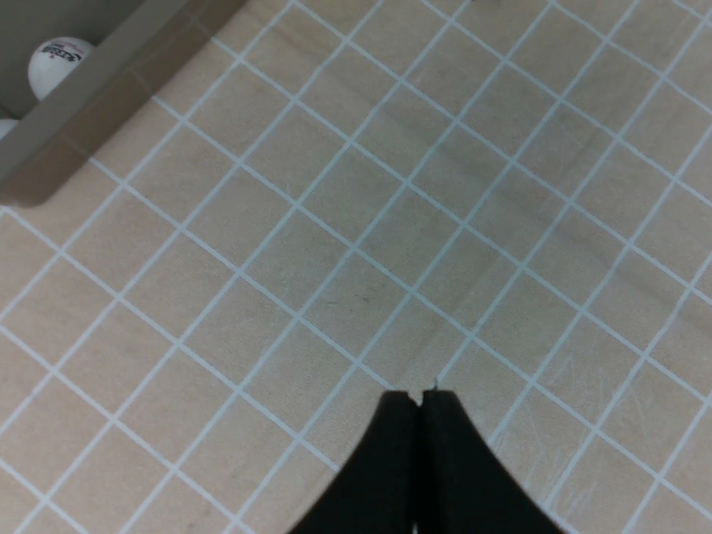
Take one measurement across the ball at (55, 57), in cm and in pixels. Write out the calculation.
Actual span ≈ 3.1 cm
Endpoints: (29, 84), (75, 38)
Span in the image = √((75 - 29)² + (84 - 38)²) = 65 px
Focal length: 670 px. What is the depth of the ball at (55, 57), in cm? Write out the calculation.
Depth = focal length × actual span / span in the image = 670 × 3.1 / 65 = 32.0 cm
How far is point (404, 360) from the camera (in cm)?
34.2
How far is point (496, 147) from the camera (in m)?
0.37
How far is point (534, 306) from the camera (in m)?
0.35
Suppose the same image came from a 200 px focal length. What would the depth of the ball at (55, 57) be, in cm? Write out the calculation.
Depth = focal length × actual span / span in the image = 200 × 3.1 / 65 = 9.5 cm
